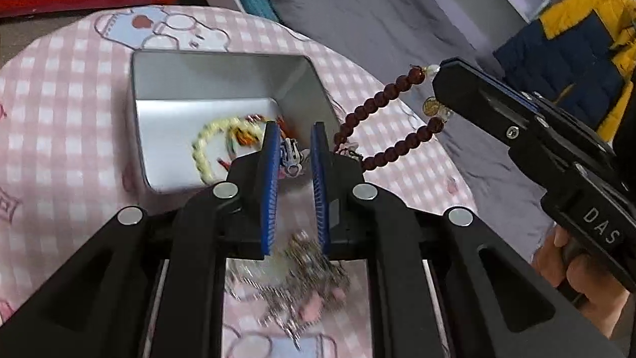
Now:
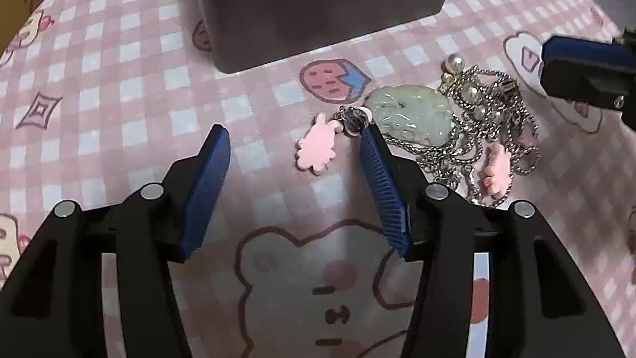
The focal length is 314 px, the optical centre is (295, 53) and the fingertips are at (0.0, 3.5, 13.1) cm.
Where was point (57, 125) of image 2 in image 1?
[20, 223]
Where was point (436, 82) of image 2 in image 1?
[284, 246]
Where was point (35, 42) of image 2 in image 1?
out of view
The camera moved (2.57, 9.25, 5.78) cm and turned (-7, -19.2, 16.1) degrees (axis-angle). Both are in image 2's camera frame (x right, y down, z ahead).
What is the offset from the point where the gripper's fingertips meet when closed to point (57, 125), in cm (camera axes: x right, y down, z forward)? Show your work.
Match in image 1: (20, 223)
Lens distortion: too large to triangulate
Estimated depth ≈ 11.8 cm
Right of the camera ≈ -11.8 cm
Down from the camera ≈ 3.6 cm
Offset = (right, down, depth) − fingertips = (-11.8, 3.6, 11.8) − (0.0, 3.5, 13.1) = (-11.8, 0.1, -1.3) cm
Between the fingers? no
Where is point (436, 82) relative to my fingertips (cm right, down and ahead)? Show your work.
Match in image 1: (284, 246)
Lens distortion: too large to triangulate
Estimated depth ≈ 14.8 cm
Right of the camera ≈ 7.2 cm
Down from the camera ≈ 1.4 cm
Offset = (right, down, depth) − fingertips = (7.2, 1.4, 14.8) − (0.0, 3.5, 13.1) = (7.2, -2.1, 1.7) cm
Between the fingers? no
